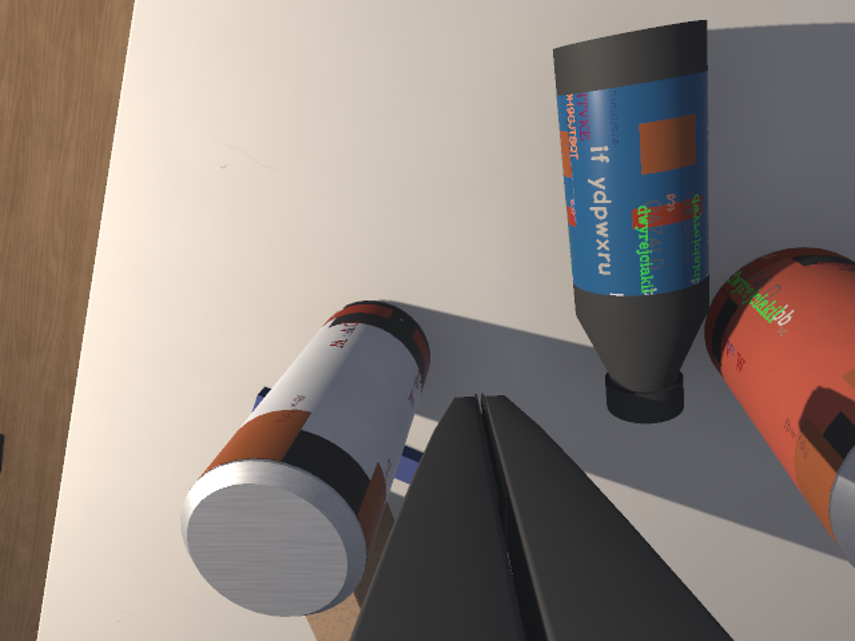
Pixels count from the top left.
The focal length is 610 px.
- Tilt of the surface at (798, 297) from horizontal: 90°
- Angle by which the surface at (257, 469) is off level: 45°
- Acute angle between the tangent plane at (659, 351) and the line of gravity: 66°
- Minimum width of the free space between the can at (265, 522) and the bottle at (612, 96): 67 mm
